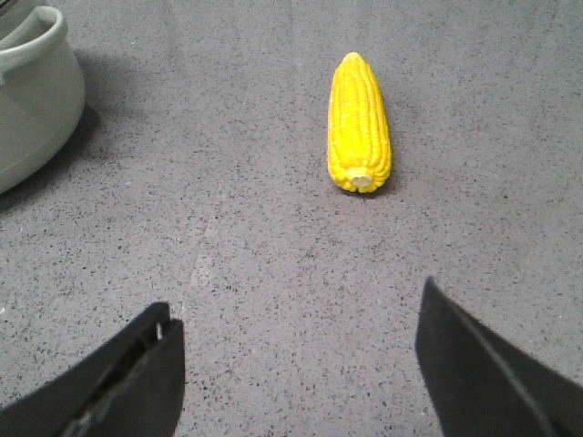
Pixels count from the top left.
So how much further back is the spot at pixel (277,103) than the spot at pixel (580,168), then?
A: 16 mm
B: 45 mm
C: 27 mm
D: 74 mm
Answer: D: 74 mm
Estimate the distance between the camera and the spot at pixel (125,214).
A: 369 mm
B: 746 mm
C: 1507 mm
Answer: A: 369 mm
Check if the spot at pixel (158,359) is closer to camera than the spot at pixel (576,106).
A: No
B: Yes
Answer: B: Yes
